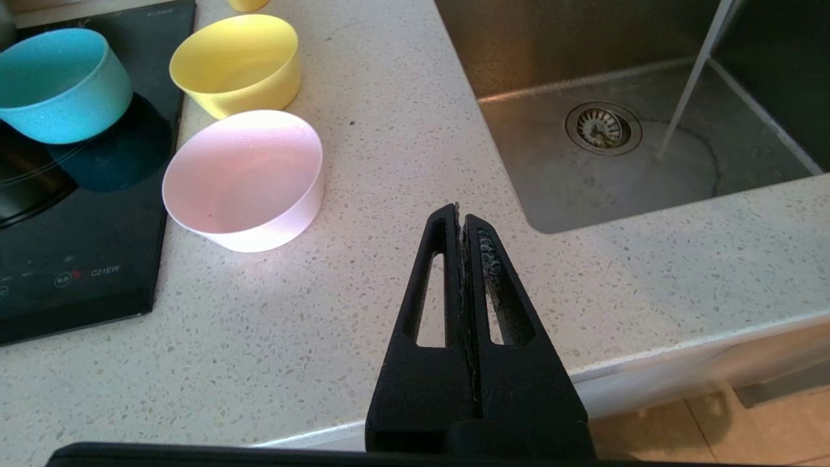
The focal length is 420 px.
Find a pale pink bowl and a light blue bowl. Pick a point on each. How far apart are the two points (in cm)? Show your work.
Pale pink bowl: at (243, 177), depth ≈ 37.8 cm
Light blue bowl: at (93, 96), depth ≈ 37.5 cm
Difference across the image ≈ 15.3 cm
Depth difference = 37.8 - 37.5 = 0.3 cm
Straight-line distance = sqrt(difference across the image^2 + depth difference^2) = sqrt(15.3^2 + 0.3^2) = 15.3 cm
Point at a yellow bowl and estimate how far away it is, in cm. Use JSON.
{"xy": [235, 63], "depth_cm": 45.1}
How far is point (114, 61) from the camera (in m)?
0.396
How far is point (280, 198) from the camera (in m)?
0.367
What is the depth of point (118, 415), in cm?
27.4
